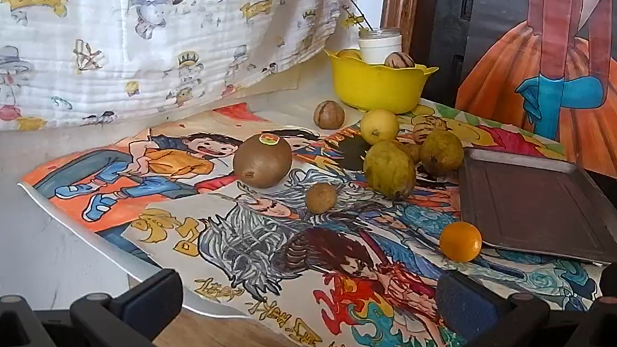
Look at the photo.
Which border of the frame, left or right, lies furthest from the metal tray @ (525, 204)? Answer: Left.
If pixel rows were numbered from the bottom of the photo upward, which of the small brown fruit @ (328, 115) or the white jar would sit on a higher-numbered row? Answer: The white jar.
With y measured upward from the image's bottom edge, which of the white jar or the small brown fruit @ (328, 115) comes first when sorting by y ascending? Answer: The small brown fruit.
